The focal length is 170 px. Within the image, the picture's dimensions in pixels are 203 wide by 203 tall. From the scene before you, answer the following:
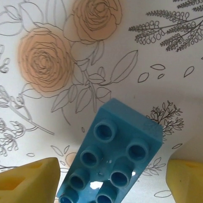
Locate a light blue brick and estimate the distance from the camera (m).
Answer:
(111, 161), 0.076 m

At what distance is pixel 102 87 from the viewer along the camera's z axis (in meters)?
0.09

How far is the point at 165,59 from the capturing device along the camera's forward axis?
0.08 metres

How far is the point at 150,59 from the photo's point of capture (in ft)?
0.26

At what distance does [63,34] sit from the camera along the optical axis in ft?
0.30

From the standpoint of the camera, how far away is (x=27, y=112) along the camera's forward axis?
11.4cm

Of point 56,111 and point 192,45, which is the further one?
point 56,111

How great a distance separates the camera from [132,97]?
0.09m

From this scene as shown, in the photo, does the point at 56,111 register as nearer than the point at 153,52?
No

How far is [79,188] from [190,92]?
0.234ft

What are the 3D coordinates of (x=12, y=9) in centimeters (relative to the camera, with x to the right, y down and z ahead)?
(-5.3, -5.5, 10.1)

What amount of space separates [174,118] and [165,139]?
12 mm

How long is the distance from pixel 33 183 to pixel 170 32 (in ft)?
0.29

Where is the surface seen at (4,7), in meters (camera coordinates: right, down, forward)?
(-0.058, -0.056, 0.102)

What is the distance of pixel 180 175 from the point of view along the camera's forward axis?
0.08 metres

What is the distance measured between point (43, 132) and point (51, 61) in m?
0.05

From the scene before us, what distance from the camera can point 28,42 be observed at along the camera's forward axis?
0.10 meters
